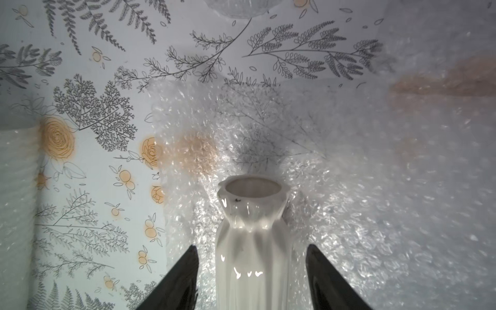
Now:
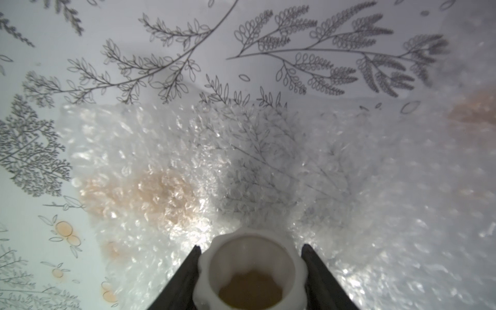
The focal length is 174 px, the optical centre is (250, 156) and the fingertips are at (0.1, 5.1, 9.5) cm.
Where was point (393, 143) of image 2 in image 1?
[351, 110]
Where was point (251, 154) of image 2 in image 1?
[256, 119]
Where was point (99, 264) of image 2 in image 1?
[146, 204]
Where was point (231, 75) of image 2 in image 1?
[244, 67]
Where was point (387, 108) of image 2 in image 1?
[346, 87]
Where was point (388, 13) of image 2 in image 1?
[342, 27]
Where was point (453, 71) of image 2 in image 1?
[386, 62]
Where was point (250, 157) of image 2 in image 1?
[255, 121]
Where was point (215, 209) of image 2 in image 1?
[230, 160]
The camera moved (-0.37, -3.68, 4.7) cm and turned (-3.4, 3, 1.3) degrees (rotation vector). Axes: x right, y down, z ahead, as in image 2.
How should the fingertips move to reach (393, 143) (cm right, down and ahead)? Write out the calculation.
Same point in image 1: (351, 110)
Lens distortion: small
Without the rotation = (351, 110) rotated by (3.4, -3, -1.3) degrees = (340, 98)
Shift in x = 340 - 393 = -53 px
Pixels from centre = 340 - 250 = 90 px
Depth = (focal length * move right - pixels from centre * move ahead) / shift = (174 * (-0.37) - 90 * 4.7) / (-53) = (-64.38 - 423) / (-53) = -487.38 / (-53) = 9.2 cm
Right of the camera = (x - centre x) * depth / focal length = (393 - 250) * 9.2 / 174 = 7.6 cm
Down from the camera = (y - centre y) * depth / focal length = (143 - 156) * 9.2 / 174 = -0.7 cm
Offset = (right, down, depth) - fingertips = (7.6, -0.7, 9.2) - (0.1, 5.1, 9.5) = (7.5, -5.8, -0.3) cm
Between the fingers? no
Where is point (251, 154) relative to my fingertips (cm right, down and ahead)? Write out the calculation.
Same point in image 1: (256, 119)
Lens distortion: small, but non-square pixels can throw off triangulation
Depth by eye: about 9.9 cm
Right of the camera = (x - centre x) * depth / focal length = (251 - 250) * 9.9 / 174 = 0.1 cm
Down from the camera = (y - centre y) * depth / focal length = (154 - 156) * 9.9 / 174 = -0.1 cm
Offset = (right, down, depth) - fingertips = (0.1, -0.1, 9.9) - (0.1, 5.1, 9.5) = (0.0, -5.2, 0.4) cm
Between the fingers? no
